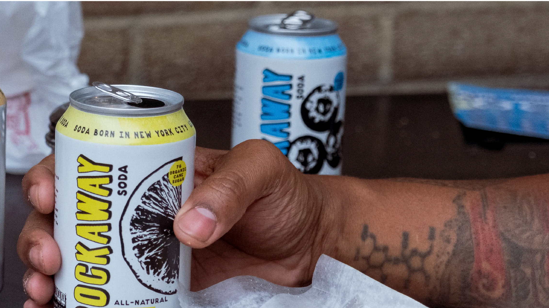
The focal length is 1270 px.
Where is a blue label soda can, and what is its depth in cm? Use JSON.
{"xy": [291, 88], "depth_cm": 75.2}
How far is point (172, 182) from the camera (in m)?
0.570
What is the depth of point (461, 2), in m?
1.111
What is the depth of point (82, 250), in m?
0.577
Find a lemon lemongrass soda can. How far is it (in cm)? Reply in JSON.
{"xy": [122, 221], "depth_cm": 56.8}
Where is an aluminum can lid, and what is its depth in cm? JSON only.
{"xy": [126, 108], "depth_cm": 55.9}
